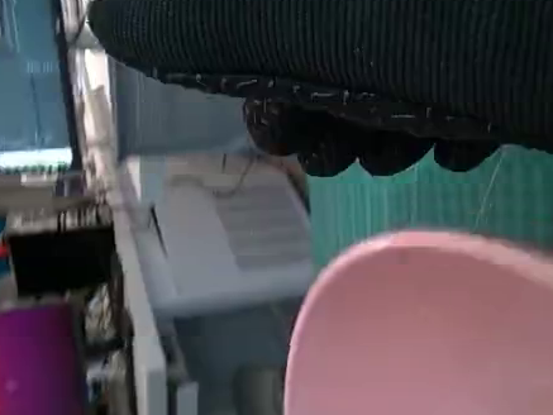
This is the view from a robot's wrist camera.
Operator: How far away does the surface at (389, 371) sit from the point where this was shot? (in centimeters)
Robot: 14.5 centimeters
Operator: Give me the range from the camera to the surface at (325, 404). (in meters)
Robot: 0.151 meters
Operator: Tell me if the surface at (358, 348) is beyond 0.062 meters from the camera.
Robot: yes
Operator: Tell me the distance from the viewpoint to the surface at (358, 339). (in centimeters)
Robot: 13.7 centimeters
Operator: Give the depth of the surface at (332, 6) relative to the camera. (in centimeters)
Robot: 6.1 centimeters
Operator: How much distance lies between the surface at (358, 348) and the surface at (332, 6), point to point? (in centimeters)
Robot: 10.2 centimeters
